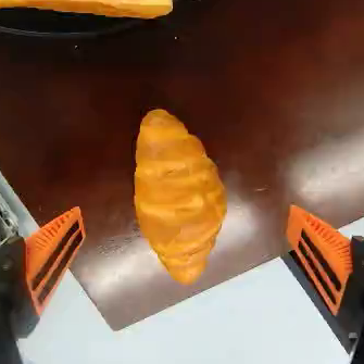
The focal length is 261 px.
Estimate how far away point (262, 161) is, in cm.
22.1
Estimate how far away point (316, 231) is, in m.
0.146
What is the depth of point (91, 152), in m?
0.189
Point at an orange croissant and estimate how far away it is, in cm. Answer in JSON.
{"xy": [176, 195], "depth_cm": 17.0}
